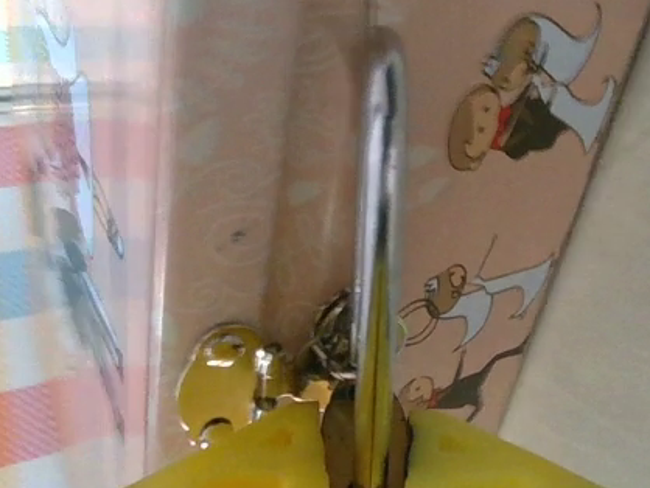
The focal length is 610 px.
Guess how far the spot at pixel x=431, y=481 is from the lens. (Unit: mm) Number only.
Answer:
70
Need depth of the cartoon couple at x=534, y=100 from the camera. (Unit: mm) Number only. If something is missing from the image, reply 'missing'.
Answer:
93
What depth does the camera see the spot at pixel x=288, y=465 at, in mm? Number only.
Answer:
74
